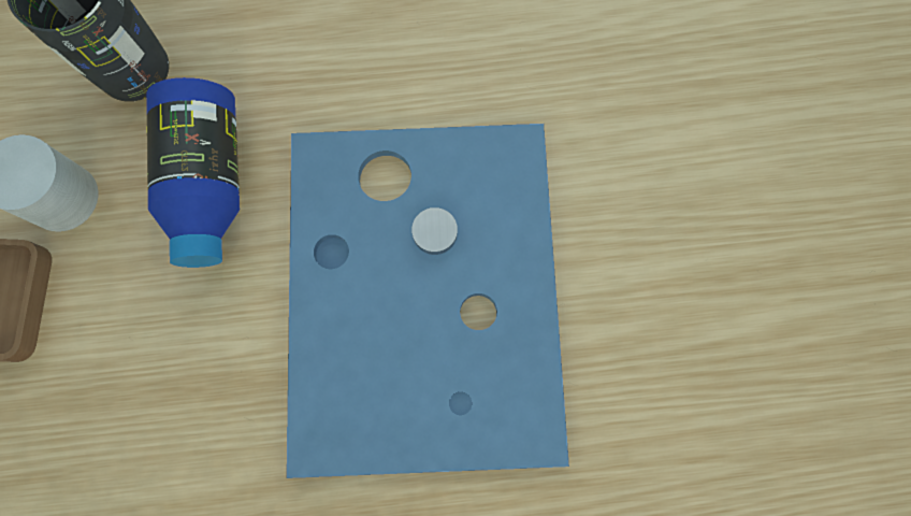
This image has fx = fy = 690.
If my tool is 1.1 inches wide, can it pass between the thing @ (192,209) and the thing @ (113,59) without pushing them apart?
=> No
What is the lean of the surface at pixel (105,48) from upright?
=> Around 1°
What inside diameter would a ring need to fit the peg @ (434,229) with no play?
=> Around 1.1 inches
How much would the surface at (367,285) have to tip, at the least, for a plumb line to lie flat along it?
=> Around 90°
